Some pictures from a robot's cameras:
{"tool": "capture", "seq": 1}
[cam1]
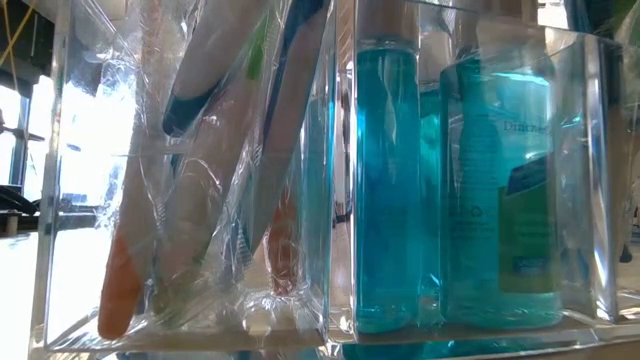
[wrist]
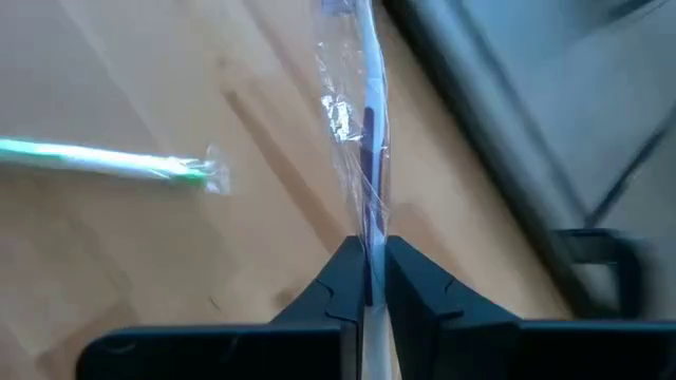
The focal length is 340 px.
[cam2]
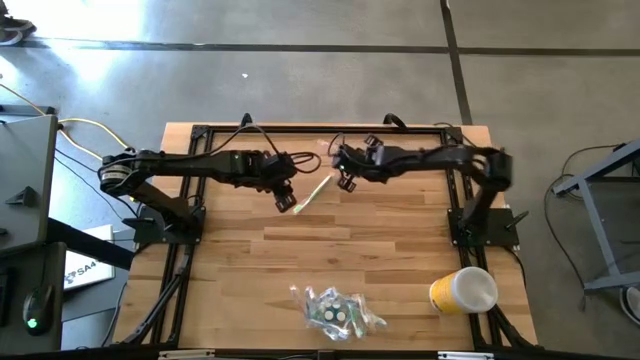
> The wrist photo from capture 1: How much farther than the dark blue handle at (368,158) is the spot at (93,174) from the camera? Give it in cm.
Something like 5cm.
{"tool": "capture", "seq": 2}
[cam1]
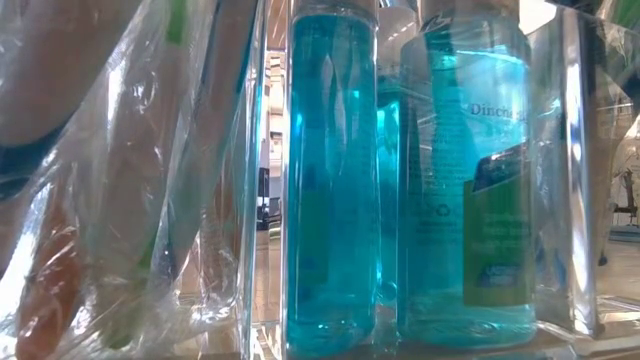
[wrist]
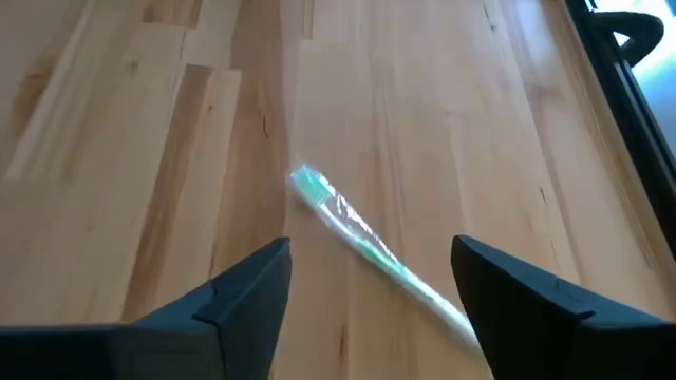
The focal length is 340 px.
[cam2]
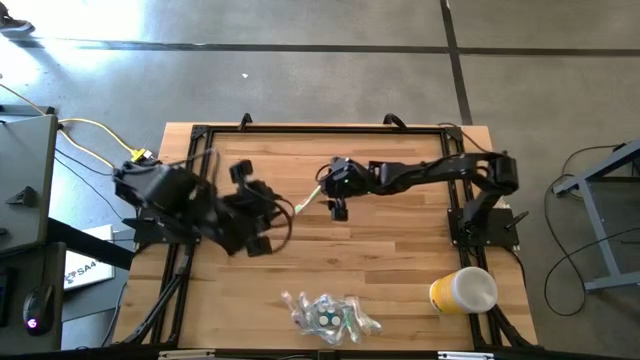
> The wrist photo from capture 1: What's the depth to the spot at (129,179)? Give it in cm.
About 16cm from the camera.
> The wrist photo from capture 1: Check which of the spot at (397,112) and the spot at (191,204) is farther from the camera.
The spot at (397,112) is the more distant one.
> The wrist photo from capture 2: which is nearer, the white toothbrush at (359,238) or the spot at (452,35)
The white toothbrush at (359,238).
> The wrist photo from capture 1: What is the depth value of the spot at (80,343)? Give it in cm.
Looks like 15cm.
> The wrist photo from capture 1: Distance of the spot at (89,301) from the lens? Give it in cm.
15cm from the camera.
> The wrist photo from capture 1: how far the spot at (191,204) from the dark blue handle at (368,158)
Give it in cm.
I'd say 11cm.
